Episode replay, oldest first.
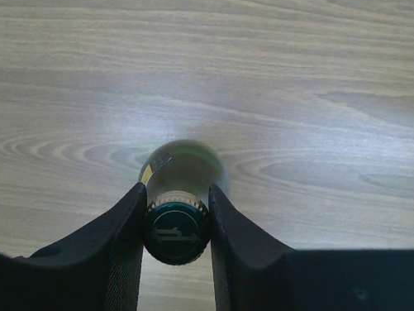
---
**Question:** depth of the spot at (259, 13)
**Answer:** Somewhere near 30.5 cm.

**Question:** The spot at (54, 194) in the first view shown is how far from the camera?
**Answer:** Somewhere near 30.6 cm.

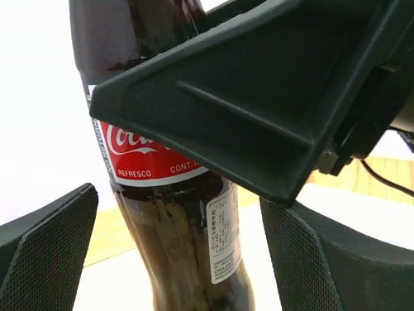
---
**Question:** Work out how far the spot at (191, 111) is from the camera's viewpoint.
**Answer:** Approximately 11.0 cm.

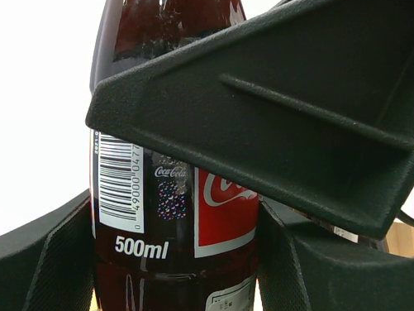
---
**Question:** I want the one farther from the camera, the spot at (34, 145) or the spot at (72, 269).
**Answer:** The spot at (34, 145) is the more distant one.

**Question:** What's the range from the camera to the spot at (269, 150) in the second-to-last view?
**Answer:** About 11.3 cm from the camera.

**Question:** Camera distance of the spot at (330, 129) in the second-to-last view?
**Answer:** Estimated at 9.2 cm.

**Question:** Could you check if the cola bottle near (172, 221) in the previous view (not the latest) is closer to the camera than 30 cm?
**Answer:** yes

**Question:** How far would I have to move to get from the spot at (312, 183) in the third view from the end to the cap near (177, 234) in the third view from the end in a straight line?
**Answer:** Estimated: 25.2 cm.

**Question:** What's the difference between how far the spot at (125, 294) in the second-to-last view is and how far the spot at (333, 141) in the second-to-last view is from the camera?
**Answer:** The spot at (125, 294) in the second-to-last view is 14.3 cm farther back.

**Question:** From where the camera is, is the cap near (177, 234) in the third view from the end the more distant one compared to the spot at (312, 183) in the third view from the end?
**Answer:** no

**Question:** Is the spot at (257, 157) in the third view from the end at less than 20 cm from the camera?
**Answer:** no

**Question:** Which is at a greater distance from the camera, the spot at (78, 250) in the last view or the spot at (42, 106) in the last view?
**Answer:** The spot at (42, 106) in the last view, by depth.

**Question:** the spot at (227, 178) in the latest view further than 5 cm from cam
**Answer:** yes

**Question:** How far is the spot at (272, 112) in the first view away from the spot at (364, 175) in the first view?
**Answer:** That's roughly 10.8 cm.

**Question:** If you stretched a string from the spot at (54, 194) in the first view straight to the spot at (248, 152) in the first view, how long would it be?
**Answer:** About 19.1 cm.

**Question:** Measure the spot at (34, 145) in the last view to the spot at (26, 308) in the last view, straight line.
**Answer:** Roughly 38.5 cm.

